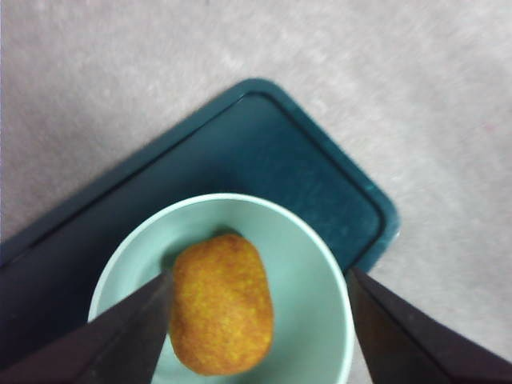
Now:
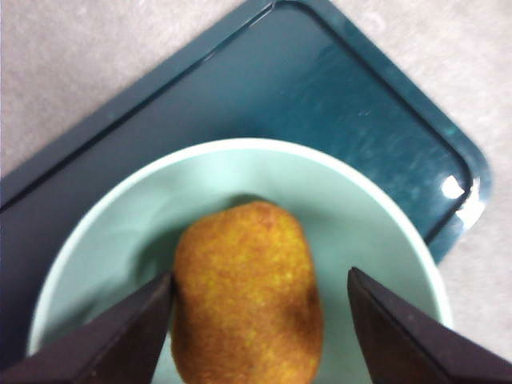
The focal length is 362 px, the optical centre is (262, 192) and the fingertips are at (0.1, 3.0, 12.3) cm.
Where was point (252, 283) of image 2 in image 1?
[226, 287]
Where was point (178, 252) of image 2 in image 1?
[176, 270]
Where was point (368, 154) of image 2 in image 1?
[312, 202]
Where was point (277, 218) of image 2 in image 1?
[241, 245]
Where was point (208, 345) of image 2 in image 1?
[198, 329]
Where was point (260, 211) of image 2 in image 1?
[230, 241]
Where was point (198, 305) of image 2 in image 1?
[190, 303]
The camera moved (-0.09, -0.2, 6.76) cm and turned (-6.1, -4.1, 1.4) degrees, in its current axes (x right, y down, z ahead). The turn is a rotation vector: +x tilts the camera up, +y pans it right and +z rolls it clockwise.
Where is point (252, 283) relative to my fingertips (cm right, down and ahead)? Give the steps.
Match in image 1: (226, 287)
Lens distortion: small
Corrected for the turn = (226, 287) rotated by (6.1, 4.1, -1.4) degrees = (254, 247)
Shift in y = 247 - 283 = -36 px
Pixels from centre = 247 - 192 = 55 px
Depth = (focal length * move down - pixels from centre * move ahead) / shift = (362 * (-0.2) - 55 * 6.76) / (-36) = (-72.4 - 371.8) / (-36) = -444.2 / (-36) = 12.3 cm
Right of the camera = (x - centre x) * depth / focal length = (252 - 262) * 12.3 / 362 = -0.3 cm
Down from the camera = (y - centre y) * depth / focal length = (283 - 192) * 12.3 / 362 = 3.1 cm
From the fingertips = (right, down, depth) - fingertips = (-0.3, 3.1, 12.3) - (0.1, 3.0, 12.3) = (-0.4, 0.1, 0.0) cm
Would closing now pinch that exact spot? yes
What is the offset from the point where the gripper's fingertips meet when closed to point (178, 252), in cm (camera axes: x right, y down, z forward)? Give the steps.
Match in image 1: (176, 270)
Lens distortion: small
Corrected for the turn = (176, 270) rotated by (6.1, 4.1, -1.4) degrees = (206, 231)
Shift in x = 206 - 178 = 28 px
Pixels from centre = 206 - 262 = -56 px
Depth = (focal length * move right - pixels from centre * move ahead) / shift = (362 * (-0.09) - (-56) * 6.76) / 28 = (-32.58 - (-378.56)) / 28 = 345.98 / 28 = 12.4 cm
Right of the camera = (x - centre x) * depth / focal length = (178 - 262) * 12.4 / 362 = -2.9 cm
Down from the camera = (y - centre y) * depth / focal length = (252 - 192) * 12.4 / 362 = 2.1 cm
From the fingertips = (right, down, depth) - fingertips = (-2.9, 2.1, 12.4) - (0.1, 3.0, 12.3) = (-3.0, -0.9, 0.1) cm
Would closing now pinch that exact spot? maybe
